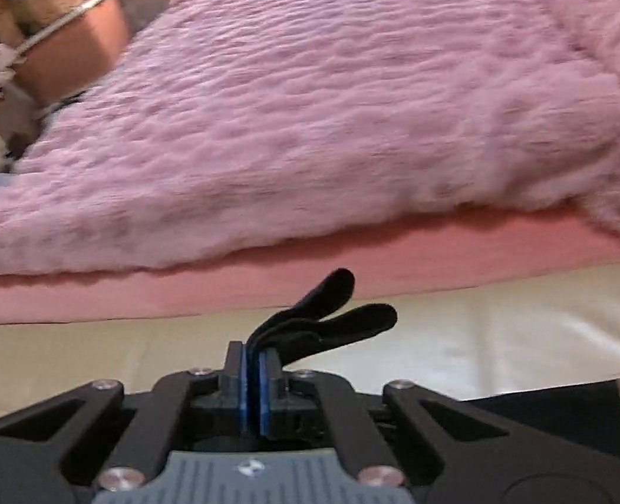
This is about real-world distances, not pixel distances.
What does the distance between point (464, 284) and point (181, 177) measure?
0.364 meters

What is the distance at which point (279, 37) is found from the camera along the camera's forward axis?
898 mm

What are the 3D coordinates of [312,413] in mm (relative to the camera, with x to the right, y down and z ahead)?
(1, 34, 89)

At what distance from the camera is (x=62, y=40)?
161.1cm

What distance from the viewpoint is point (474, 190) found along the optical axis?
0.437 metres

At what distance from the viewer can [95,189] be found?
605 mm

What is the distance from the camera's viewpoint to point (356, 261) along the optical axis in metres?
0.492

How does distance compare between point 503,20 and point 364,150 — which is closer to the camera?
point 364,150

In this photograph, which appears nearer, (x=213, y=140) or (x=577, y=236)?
(x=577, y=236)

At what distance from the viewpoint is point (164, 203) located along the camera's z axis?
0.534 metres

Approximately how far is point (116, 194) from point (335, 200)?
30.7 centimetres

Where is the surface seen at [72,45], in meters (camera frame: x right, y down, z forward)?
(-1.059, -0.957, 1.648)

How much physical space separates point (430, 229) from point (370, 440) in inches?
17.20

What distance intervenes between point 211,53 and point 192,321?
0.743 meters

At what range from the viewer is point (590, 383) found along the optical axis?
0.292m

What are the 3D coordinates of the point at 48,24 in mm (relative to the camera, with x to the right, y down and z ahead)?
(-1143, -1033, 1532)

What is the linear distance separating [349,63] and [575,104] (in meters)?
0.408

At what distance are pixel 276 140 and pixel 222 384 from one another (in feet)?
1.528

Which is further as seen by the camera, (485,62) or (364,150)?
(485,62)

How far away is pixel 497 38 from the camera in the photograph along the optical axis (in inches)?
24.60

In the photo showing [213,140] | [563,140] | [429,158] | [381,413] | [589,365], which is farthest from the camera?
[213,140]

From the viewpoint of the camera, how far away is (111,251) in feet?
1.899

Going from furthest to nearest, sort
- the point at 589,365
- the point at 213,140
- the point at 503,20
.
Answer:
1. the point at 503,20
2. the point at 213,140
3. the point at 589,365
